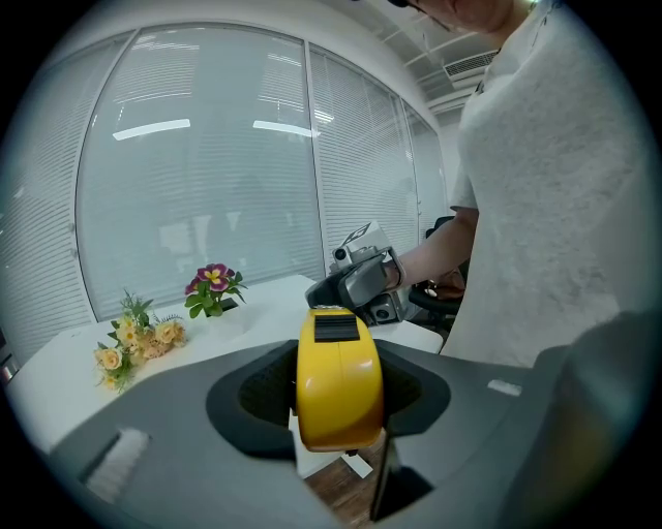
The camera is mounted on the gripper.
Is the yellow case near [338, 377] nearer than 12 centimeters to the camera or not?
yep
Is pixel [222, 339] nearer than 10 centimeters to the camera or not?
nope
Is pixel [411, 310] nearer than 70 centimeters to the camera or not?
nope
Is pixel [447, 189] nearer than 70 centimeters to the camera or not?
nope
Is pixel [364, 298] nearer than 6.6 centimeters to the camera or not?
nope
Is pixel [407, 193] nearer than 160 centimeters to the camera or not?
yep
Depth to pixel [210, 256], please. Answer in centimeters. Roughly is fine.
It's roughly 50 centimeters from the lens.
